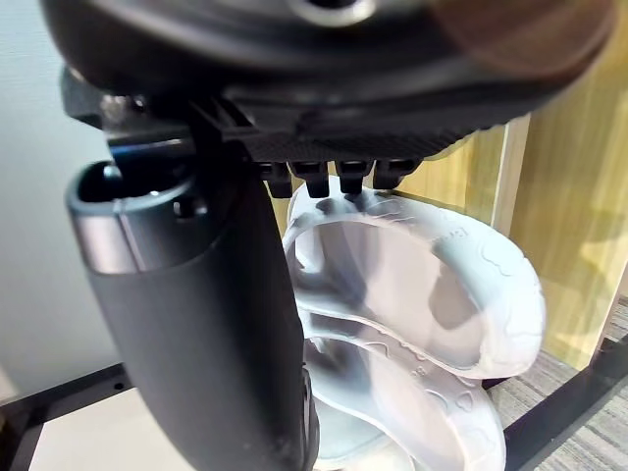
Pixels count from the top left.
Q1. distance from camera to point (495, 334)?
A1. 9.8 centimetres.

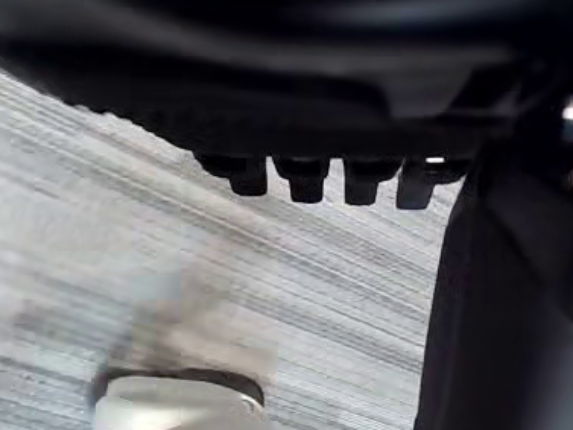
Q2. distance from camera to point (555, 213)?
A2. 4.0 centimetres.

